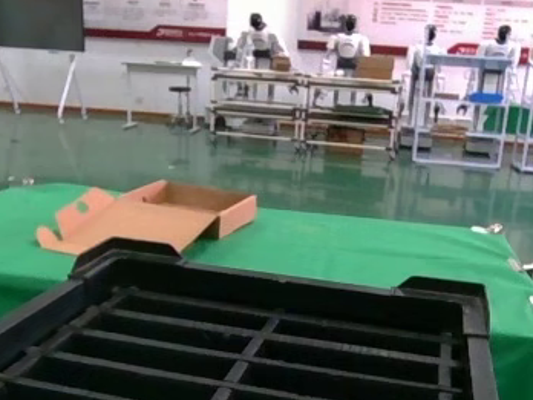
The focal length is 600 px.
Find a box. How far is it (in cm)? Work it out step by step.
Position in the image: (163, 212)
Opposite edges: (56, 219), (254, 213)
Apparent size = √((254 − 56)² + (219 − 213)²) = 198 px
Physical size ≈ 41.1 cm
Distance from the camera = focal length × physical size / apparent size = 600 × 41.1 / 198 = 124.5 cm
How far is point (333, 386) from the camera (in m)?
0.404
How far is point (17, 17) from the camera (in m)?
6.129
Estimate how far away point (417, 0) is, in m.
5.496
